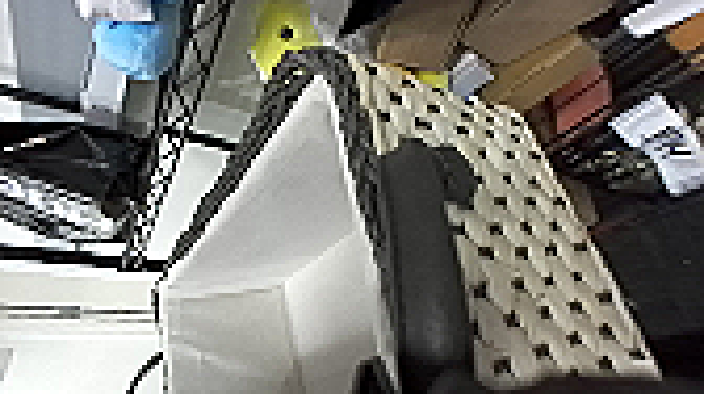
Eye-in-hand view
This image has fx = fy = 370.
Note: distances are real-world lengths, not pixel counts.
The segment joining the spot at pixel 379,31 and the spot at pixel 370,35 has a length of 10 millimetres.
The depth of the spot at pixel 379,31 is 380 millimetres.
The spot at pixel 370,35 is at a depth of 383 millimetres.
